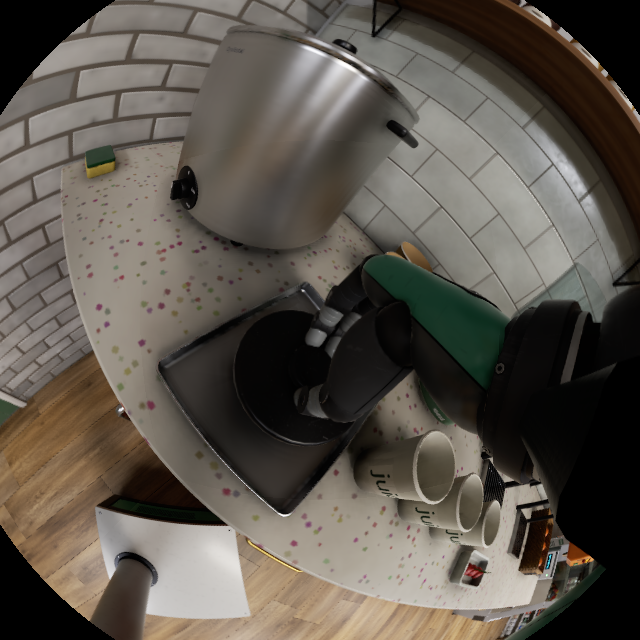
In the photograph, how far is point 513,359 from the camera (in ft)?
0.158

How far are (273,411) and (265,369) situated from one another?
39 millimetres

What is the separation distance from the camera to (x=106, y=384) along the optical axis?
0.704 metres

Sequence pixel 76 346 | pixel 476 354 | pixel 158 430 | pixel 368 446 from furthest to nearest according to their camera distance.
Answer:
pixel 76 346, pixel 368 446, pixel 158 430, pixel 476 354

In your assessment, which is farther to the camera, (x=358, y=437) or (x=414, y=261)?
(x=414, y=261)

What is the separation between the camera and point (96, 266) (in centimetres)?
18.9

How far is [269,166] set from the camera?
0.219m

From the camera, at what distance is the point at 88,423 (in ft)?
1.855

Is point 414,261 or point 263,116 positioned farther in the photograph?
point 414,261

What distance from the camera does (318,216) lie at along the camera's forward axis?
1.055ft

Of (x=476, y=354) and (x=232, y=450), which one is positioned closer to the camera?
(x=476, y=354)

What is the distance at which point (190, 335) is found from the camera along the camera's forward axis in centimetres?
23.0

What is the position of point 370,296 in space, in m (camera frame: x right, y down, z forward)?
(0.030, -0.014, 0.133)

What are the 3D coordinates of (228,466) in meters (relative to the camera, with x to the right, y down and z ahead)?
(-0.083, 0.133, 0.166)

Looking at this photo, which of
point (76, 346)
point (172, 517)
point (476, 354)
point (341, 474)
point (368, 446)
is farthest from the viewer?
point (76, 346)

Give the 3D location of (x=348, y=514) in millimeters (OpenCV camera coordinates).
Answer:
(35, 239, 208)

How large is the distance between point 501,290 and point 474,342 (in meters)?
0.544

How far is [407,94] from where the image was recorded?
0.319 metres

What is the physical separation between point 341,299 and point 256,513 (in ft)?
0.754

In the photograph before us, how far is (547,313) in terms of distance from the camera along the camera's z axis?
0.043 metres

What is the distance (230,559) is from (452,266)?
1.136 meters

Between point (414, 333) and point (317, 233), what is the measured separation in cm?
33.0

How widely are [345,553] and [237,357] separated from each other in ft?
0.899
